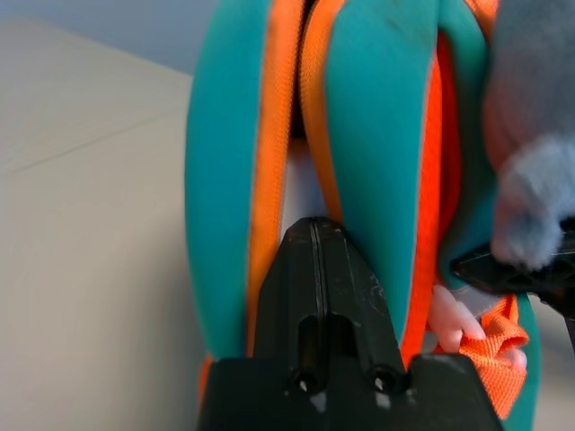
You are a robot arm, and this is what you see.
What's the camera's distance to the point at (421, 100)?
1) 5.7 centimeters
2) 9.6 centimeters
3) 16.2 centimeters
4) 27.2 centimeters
2) 9.6 centimeters
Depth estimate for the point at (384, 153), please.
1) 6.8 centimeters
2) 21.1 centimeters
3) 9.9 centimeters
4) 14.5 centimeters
3) 9.9 centimeters
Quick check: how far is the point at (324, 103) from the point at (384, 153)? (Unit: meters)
0.022 meters
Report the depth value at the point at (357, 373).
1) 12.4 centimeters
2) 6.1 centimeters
2) 6.1 centimeters
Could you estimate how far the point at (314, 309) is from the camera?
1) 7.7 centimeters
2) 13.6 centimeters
1) 7.7 centimeters
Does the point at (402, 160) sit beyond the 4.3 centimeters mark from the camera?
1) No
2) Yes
2) Yes
